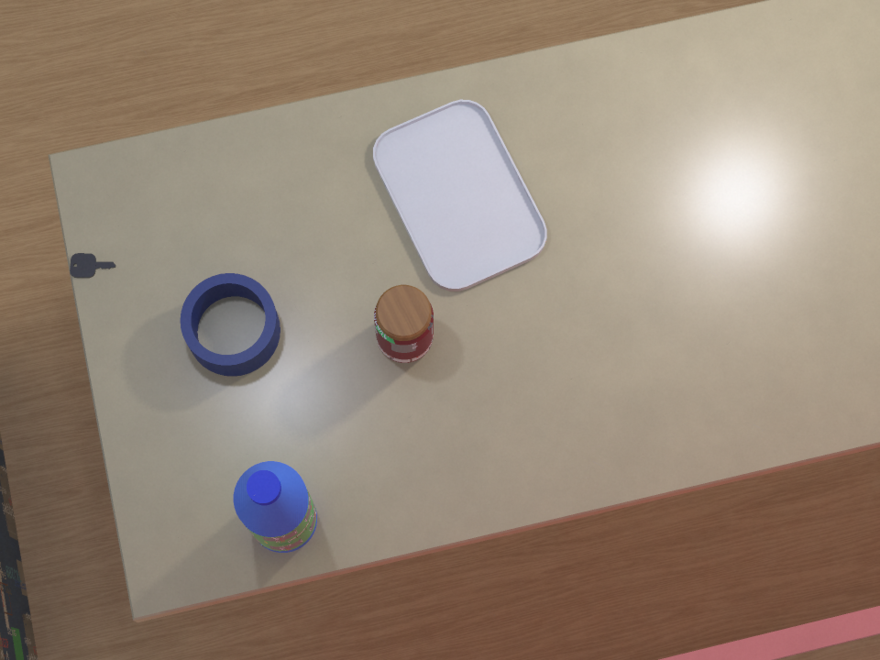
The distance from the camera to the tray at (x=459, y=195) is 1.66m.
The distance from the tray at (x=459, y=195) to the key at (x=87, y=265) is 0.40m.
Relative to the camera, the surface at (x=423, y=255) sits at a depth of 1.64m.
